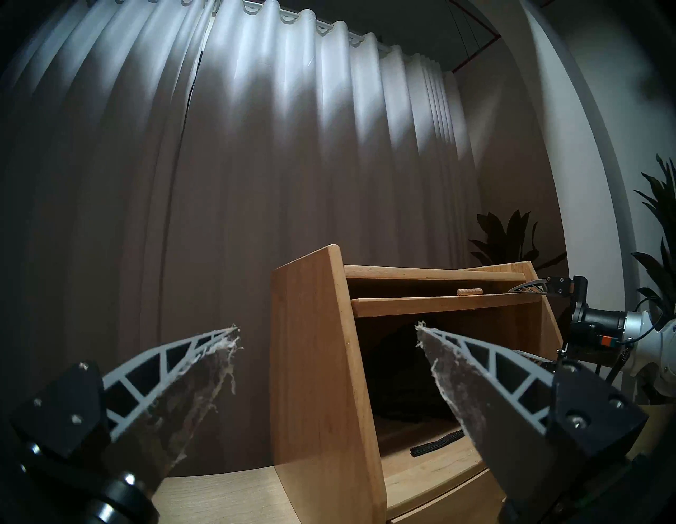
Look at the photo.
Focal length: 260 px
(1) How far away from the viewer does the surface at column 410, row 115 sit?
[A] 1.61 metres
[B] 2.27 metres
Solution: A
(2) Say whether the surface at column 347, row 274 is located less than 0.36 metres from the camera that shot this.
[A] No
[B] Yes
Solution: B
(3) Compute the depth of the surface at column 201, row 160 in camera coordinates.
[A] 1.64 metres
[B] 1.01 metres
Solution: B
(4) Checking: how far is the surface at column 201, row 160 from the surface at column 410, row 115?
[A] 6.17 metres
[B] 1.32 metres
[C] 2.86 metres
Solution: B
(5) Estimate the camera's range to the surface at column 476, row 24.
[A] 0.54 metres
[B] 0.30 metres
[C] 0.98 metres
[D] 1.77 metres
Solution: D
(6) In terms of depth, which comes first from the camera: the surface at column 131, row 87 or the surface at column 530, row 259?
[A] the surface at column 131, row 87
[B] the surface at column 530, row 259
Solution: A
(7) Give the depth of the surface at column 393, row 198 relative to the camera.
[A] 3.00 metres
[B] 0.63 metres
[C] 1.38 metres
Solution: C
